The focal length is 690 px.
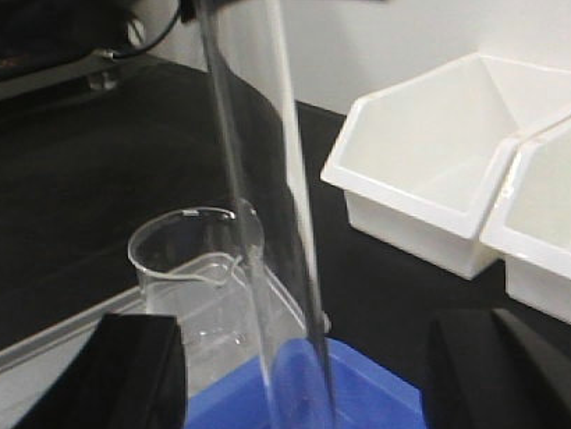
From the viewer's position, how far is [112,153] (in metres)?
0.855

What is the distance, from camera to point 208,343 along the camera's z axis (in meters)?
0.426

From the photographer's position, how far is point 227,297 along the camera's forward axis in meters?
0.406

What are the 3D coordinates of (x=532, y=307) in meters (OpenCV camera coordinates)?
(0.183, 0.069, 0.512)

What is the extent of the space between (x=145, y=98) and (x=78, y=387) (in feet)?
3.242

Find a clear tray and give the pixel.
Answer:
[11,389]

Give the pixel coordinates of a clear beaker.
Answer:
(194, 269)

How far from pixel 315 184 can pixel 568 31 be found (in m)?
0.293

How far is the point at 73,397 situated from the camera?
9.2cm

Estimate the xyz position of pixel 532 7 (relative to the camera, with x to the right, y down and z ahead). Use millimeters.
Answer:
(236, -198, 646)

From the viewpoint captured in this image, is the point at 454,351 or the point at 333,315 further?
the point at 333,315

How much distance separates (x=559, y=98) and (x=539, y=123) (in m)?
0.150

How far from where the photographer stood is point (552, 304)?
48.9cm

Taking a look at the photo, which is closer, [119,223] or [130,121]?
[119,223]

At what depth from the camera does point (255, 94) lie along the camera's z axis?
0.135 metres

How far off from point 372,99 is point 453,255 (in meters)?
0.152

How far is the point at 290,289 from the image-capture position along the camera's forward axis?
0.160 m

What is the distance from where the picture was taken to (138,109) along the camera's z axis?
3.280 ft

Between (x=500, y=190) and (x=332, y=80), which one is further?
(x=332, y=80)
